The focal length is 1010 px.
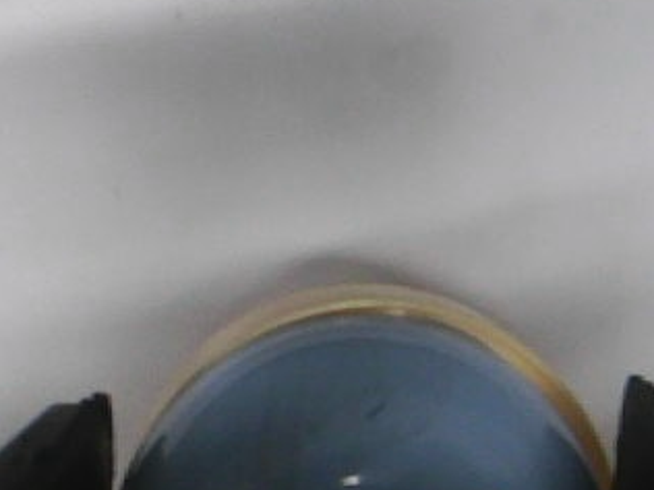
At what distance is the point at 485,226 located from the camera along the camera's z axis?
0.173 m

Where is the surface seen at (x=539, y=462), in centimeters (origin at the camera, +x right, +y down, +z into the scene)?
(2.2, 2.2, 10.4)

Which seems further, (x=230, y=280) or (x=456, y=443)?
(x=230, y=280)

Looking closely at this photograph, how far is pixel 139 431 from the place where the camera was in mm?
168

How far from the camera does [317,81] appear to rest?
16.9 centimetres

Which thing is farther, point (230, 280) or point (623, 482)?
point (230, 280)

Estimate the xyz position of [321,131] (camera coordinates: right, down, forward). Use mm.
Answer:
(-1, -19, 169)

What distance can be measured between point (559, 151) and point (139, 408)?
8.3 centimetres

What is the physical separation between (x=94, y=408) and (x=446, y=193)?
0.078m

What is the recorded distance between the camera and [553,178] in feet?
0.570

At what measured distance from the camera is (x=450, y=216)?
172mm

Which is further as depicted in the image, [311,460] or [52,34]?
[52,34]

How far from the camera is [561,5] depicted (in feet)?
0.566

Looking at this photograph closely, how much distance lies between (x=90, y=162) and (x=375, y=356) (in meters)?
0.079

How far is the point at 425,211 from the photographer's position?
0.172 m

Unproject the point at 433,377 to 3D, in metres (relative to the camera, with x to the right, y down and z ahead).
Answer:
(0.011, 0.014, 0.103)

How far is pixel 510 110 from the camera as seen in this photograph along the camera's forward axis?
6.79 inches

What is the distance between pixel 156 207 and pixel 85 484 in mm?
67

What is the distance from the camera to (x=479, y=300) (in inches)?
6.84

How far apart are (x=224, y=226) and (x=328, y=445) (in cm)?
7.5
